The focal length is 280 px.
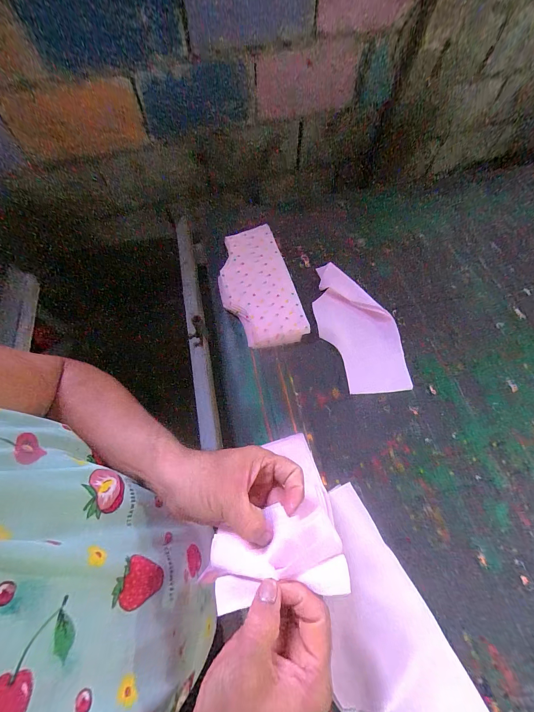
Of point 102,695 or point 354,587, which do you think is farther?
point 354,587

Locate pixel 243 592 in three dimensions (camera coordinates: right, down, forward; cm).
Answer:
(-2.1, 20.4, 24.3)

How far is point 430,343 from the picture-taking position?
1.927 ft

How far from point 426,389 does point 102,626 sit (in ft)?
1.833

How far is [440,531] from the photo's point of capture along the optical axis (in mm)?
441

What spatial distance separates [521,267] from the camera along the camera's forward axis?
64.9 centimetres

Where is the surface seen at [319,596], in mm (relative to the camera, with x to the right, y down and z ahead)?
(44, 200, 234)

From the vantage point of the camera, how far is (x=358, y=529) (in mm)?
438

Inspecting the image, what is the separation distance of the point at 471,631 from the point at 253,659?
1.277ft

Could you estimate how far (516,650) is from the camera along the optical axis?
15.05 inches

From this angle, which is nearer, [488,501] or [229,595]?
[229,595]

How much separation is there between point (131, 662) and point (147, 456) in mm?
158

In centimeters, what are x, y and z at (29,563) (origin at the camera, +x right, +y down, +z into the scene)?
(-16.0, 14.0, 19.0)

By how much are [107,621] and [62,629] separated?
0.120 ft

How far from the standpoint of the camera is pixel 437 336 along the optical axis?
592mm

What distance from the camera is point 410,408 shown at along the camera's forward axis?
0.522 m

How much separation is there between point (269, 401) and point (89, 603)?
36.8 cm

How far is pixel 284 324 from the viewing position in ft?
1.830

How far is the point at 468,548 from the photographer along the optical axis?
434 mm

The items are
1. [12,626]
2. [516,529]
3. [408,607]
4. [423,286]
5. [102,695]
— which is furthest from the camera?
[423,286]

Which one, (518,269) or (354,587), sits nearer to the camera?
(354,587)

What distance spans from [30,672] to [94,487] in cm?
11.1

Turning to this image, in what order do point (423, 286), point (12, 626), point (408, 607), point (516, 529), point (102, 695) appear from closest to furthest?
1. point (12, 626)
2. point (102, 695)
3. point (408, 607)
4. point (516, 529)
5. point (423, 286)
